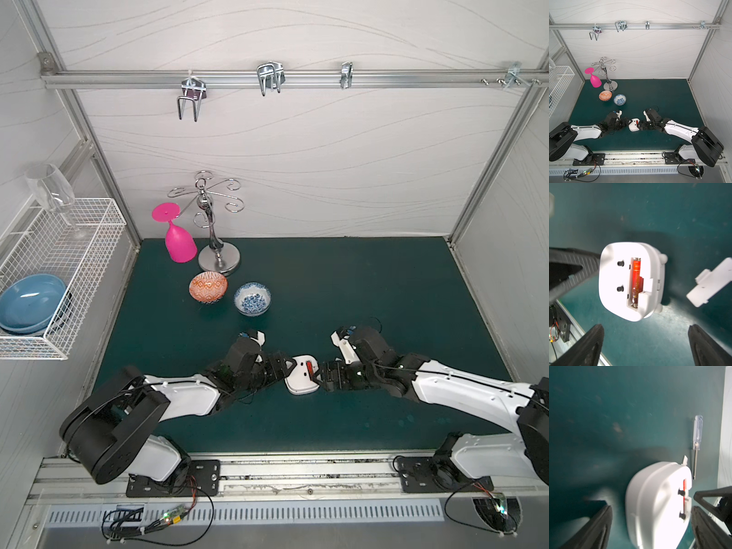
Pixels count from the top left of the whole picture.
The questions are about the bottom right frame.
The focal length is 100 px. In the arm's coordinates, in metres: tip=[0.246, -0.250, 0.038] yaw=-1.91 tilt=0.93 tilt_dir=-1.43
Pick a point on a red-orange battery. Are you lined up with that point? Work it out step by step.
Red-orange battery: at (684, 489)
Going straight down, the gripper lands at: (652, 512)
Offset right in the image ≈ 0.068 m
Offset up in the image ≈ -0.003 m
Image right, in the arm's axes = (cos(yaw), sin(yaw)) = (cos(-1.91), sin(-1.91)) = (-0.333, -0.943)
Image up, in the arm's axes = (-sin(yaw), cos(yaw)) = (0.943, -0.333)
Move = offset right * image right + offset up * image up = 0.068 * (-0.333, -0.943) + (-0.003) * (0.943, -0.333) = (-0.025, -0.063) m
New position = tip + move = (0.246, -0.250) + (-0.025, -0.063) = (0.221, -0.313) m
Length of the move = sqrt((-0.025)^2 + (-0.063)^2) = 0.068 m
Lined up (within 0.02 m)? 0.068 >= 0.02, so no
